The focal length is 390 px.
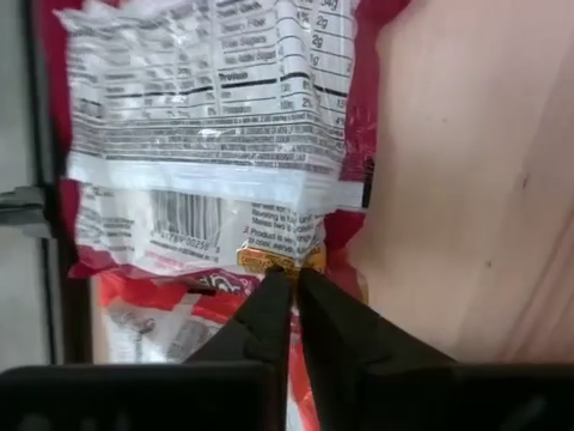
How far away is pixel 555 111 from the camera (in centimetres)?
10.3

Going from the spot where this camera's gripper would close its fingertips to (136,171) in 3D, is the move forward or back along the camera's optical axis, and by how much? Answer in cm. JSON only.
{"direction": "forward", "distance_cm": 2.7}

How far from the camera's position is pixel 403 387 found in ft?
0.151

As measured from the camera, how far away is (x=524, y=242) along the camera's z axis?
0.366 ft

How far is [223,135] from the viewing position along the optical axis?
4.69 inches

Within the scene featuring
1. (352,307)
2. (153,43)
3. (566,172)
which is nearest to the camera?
(352,307)

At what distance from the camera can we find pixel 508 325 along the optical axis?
0.385 ft

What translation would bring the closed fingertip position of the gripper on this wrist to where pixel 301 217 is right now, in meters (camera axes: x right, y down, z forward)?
(0.002, -0.020, 0.001)

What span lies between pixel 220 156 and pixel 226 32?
3.7 centimetres

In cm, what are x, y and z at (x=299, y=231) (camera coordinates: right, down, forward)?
(0.3, 0.5, 11.1)

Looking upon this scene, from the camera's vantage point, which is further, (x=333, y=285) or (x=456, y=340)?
(x=456, y=340)

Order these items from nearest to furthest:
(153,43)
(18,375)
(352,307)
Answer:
(18,375) < (352,307) < (153,43)

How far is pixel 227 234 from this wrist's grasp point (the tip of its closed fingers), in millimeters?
28

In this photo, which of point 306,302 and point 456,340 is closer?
point 306,302

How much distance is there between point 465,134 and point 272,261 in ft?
0.216

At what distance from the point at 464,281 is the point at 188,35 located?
0.376 feet

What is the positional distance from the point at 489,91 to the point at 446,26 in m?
0.021

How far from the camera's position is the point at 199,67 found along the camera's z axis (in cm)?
12.1

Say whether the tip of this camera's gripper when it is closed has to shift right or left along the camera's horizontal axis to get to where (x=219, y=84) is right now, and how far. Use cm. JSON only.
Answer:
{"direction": "left", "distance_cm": 2.3}

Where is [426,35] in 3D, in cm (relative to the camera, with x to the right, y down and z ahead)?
(3.9, -5.1, 11.2)

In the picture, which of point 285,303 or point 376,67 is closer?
point 285,303

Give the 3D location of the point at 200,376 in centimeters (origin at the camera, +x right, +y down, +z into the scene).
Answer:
(-0.8, 1.4, 3.4)

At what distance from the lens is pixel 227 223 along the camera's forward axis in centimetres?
12.2

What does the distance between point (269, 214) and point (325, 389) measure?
0.052 metres

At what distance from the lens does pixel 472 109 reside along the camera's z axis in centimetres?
11.1

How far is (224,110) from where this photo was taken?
0.389ft
